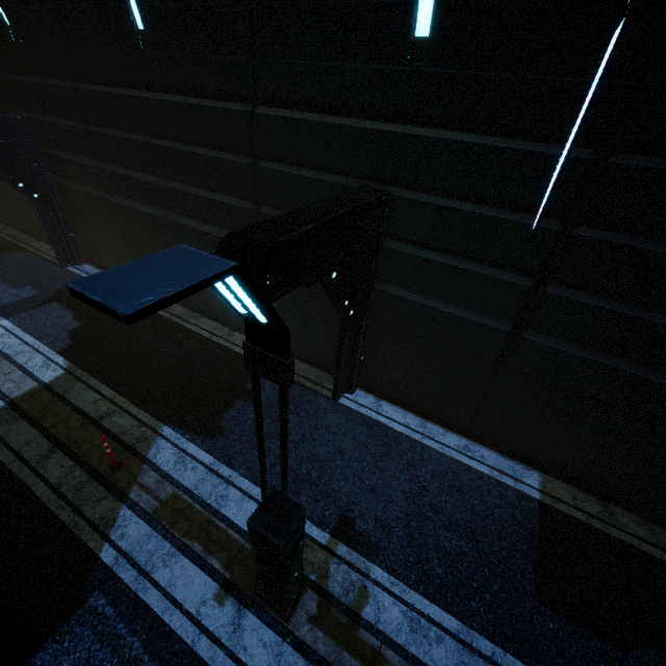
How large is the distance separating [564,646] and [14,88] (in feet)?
60.5

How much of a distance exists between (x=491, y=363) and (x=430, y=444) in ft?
7.58

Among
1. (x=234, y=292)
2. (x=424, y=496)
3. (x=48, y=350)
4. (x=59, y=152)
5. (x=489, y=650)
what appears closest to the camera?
(x=234, y=292)

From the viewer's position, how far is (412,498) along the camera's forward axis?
6.50m

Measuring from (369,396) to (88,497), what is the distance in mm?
6101

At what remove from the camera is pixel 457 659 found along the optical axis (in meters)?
4.68

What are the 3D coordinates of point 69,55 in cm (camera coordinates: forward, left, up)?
(855, 677, 712)

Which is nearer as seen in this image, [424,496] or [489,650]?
[489,650]

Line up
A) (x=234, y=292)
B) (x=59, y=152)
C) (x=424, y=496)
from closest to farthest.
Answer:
(x=234, y=292) < (x=424, y=496) < (x=59, y=152)

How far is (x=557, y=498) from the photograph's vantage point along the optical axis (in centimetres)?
673

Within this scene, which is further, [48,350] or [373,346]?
[48,350]

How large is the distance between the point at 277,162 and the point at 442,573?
8.24 metres

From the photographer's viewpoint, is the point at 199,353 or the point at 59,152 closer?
the point at 199,353

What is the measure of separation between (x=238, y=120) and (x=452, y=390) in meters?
7.31

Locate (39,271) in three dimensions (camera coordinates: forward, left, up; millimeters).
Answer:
(12445, 10987, 2314)

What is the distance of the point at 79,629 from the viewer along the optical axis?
462 cm

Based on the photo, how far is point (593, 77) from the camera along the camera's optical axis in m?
3.87

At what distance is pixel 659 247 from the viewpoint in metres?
4.50

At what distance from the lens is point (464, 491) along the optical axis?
22.0 feet

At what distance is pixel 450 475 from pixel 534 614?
7.81ft

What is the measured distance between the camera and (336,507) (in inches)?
246

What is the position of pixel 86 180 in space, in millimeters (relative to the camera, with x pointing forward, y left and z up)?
(10445, 7720, 4782)

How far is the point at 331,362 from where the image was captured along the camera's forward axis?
912 centimetres
